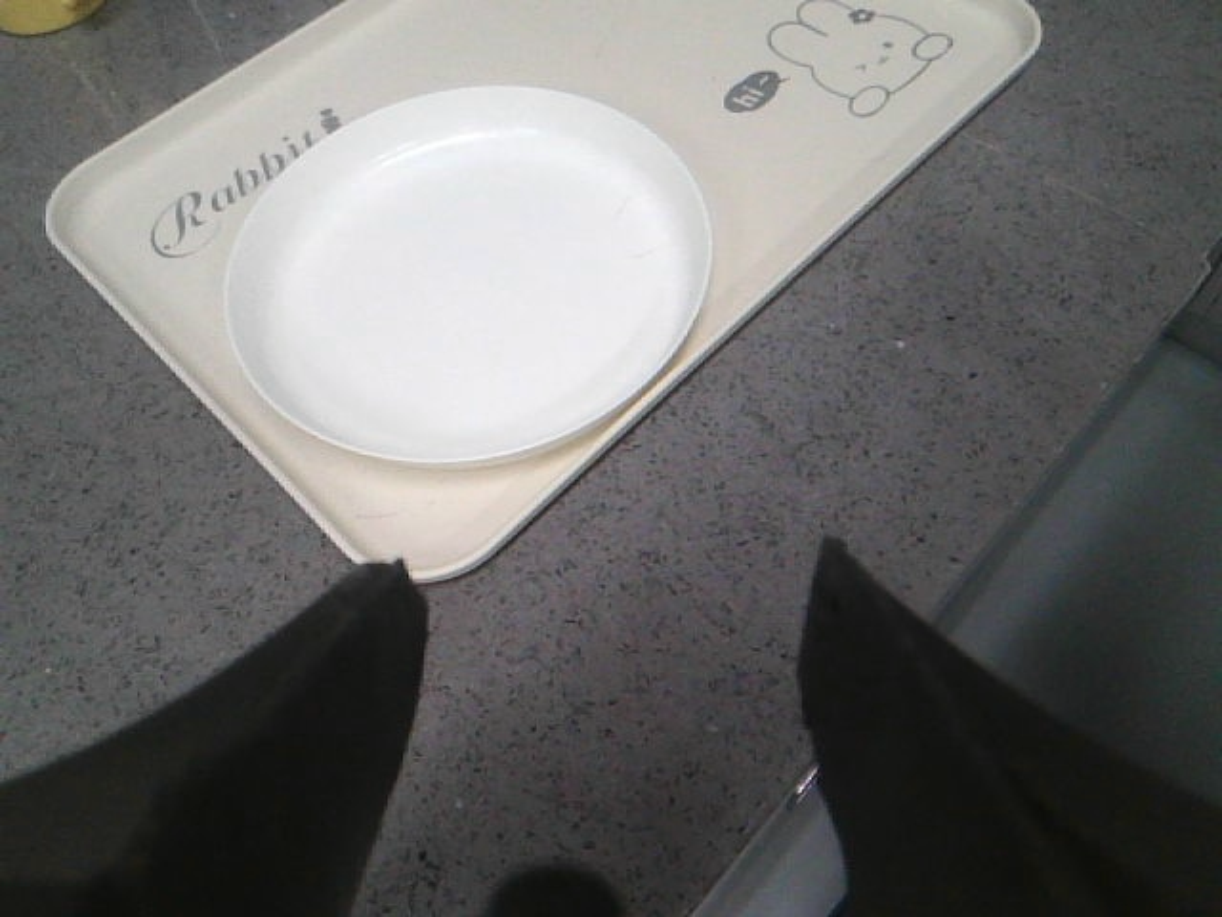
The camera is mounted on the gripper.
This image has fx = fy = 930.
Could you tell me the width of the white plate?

18.3 centimeters.

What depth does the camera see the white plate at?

37.1 centimeters.

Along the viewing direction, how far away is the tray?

41.1 centimeters.

